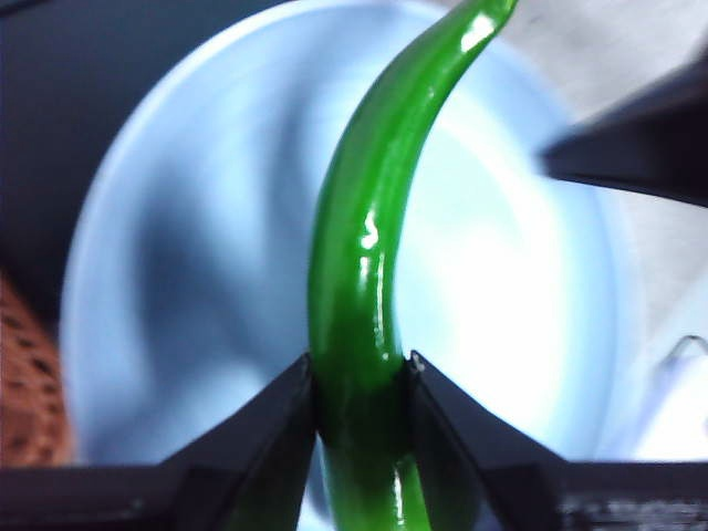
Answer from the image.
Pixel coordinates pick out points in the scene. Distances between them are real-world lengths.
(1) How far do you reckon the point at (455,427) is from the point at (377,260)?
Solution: about 4.4cm
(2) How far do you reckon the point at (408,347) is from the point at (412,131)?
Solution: about 11.7cm
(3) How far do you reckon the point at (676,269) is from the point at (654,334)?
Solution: about 6.5cm
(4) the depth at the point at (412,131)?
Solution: about 12.7cm
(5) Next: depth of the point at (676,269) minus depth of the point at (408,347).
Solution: about 19.4cm
